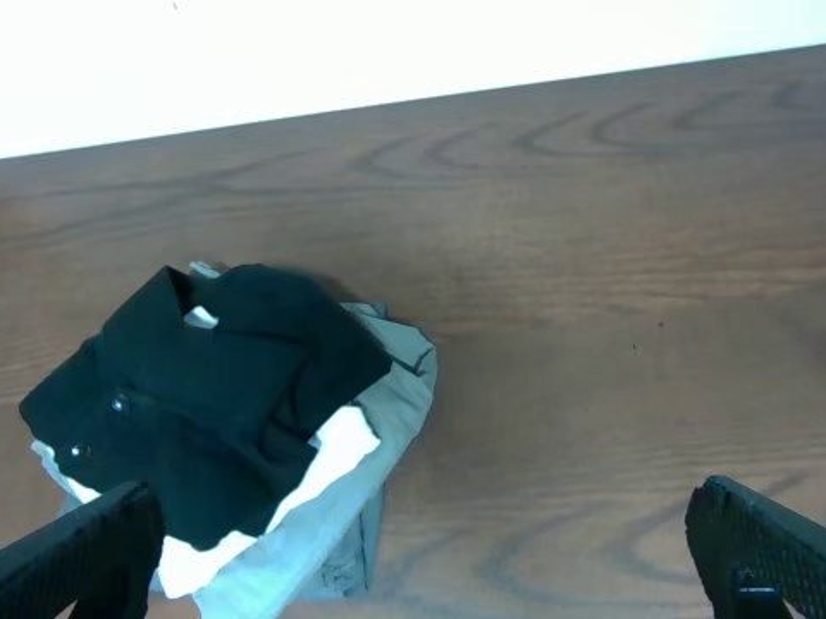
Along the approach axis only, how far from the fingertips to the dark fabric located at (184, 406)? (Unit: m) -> 0.258
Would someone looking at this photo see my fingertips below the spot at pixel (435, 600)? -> no
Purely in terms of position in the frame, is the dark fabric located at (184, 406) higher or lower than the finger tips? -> higher
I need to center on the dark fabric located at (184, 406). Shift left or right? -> left
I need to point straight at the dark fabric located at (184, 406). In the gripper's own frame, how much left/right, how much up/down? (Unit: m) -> 0.174 to the left, 0.167 down
